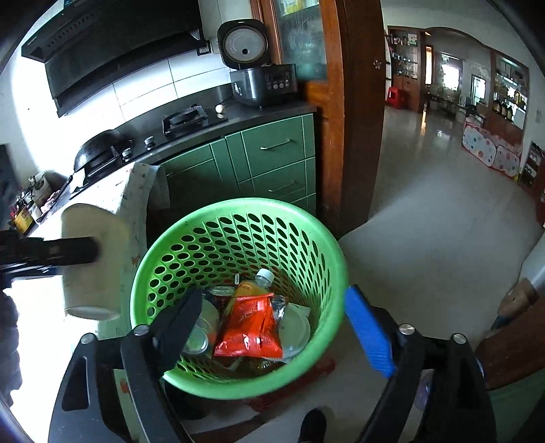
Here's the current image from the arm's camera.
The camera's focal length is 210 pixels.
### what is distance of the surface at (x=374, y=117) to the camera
The depth is 758 mm.

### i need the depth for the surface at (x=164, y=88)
The depth is 829 mm.

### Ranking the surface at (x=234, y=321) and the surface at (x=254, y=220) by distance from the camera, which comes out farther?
The surface at (x=254, y=220), I'd say.

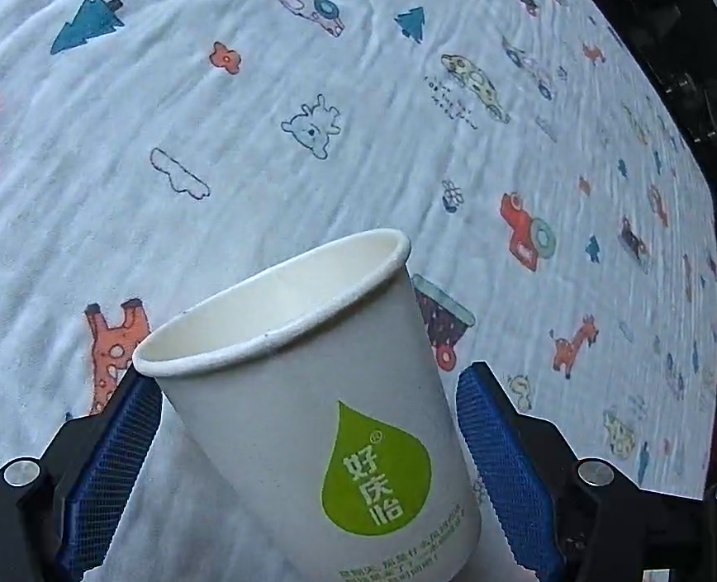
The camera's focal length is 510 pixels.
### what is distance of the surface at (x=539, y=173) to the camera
The depth is 268 mm.

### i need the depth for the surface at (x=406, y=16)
The depth is 232 mm.

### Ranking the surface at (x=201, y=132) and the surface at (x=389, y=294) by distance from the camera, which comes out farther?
The surface at (x=201, y=132), I'd say.

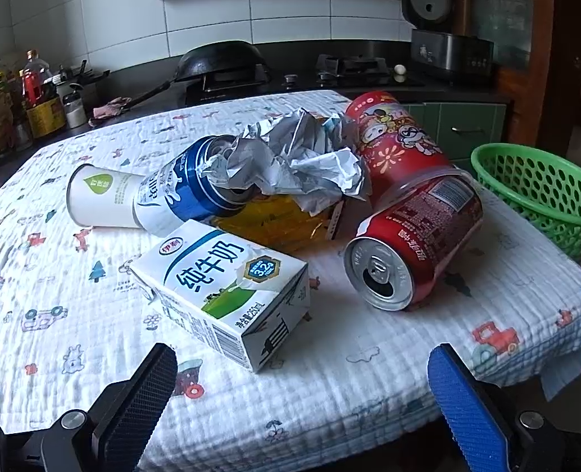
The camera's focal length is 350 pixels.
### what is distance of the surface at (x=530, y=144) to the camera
The depth is 1027 mm.

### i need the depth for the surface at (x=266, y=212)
The depth is 265 mm.

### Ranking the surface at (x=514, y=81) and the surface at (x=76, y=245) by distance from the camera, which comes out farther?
The surface at (x=514, y=81), I'd say.

